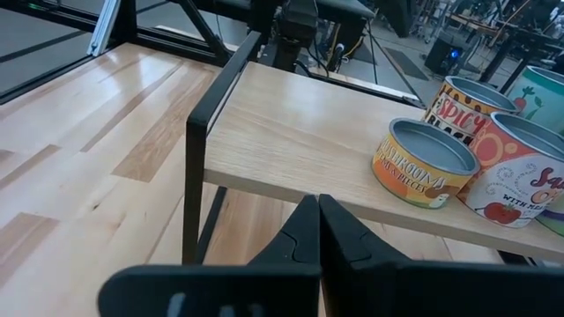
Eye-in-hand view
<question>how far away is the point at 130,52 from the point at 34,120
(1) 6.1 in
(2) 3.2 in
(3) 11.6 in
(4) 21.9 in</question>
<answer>3</answer>
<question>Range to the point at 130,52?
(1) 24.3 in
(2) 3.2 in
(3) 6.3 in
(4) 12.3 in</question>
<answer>1</answer>
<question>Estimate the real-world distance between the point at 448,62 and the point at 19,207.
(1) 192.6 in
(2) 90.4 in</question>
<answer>1</answer>
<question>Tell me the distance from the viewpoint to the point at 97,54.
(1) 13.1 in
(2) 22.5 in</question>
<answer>2</answer>
